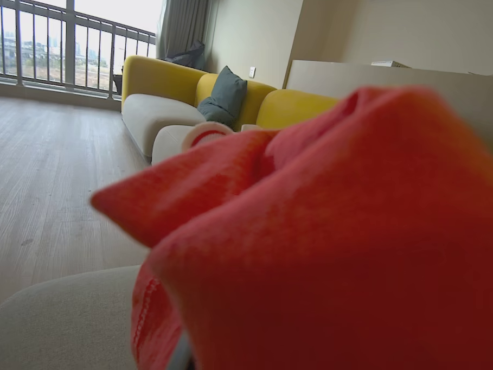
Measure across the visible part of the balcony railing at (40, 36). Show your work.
True size ≈ 72.7 cm
Endpoints: (30, 81), (48, 4)
Size in pixels = √((48 − 30)² + (81 − 4)²) = 79 px
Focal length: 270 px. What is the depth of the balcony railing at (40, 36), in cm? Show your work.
Distance from the camera = focal length × true size ÷ size in pixels = 270 × 72.7 ÷ 79 = 248.5 cm
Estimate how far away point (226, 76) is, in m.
1.683
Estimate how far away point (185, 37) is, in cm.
292.0
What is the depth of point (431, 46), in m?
1.287
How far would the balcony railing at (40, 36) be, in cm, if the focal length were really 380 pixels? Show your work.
Distance from the camera = focal length × true size ÷ size in pixels = 380 × 72.7 ÷ 79 = 349.7 cm
